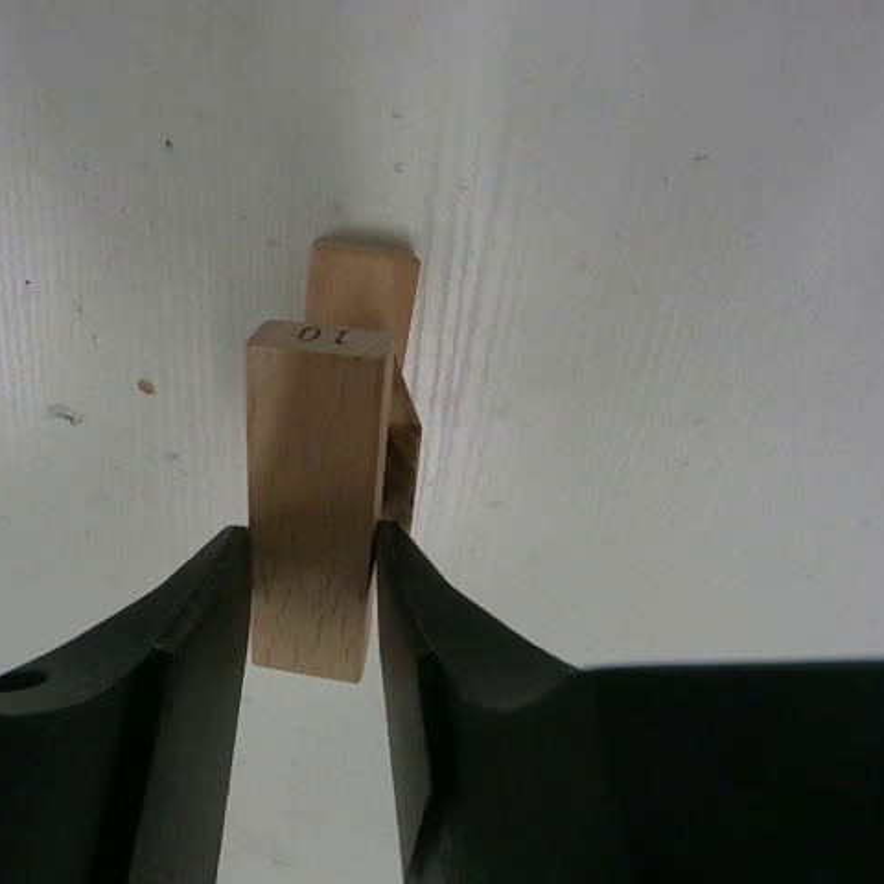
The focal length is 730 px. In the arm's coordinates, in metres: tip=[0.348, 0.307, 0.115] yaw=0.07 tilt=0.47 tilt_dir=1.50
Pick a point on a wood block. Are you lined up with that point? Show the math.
Wood block: pixel (321, 378)
Spot straight below the gripper: (313, 541)
Gap right in the image ≈ 0.003 m
Gap up in the image ≈ 0.038 m
Image right, in the arm's axes = (cos(yaw), sin(yaw)) = (cos(0.07), sin(0.07)) = (0.998, 0.070)
Image up, in the arm's axes = (-sin(yaw), cos(yaw)) = (-0.070, 0.998)
Move = gap right × image right + gap up × image up = 0.003 × (0.998, 0.070) + 0.038 × (-0.070, 0.998) = (0.000, 0.038) m
Goal = tip + move = (0.348, 0.307) + (0.000, 0.038) = (0.348, 0.345) m
Distance to move = √(0.000² + 0.038²) = 0.038 m
Lined up (within 0.02 m)? 0.038 ≥ 0.02, so no
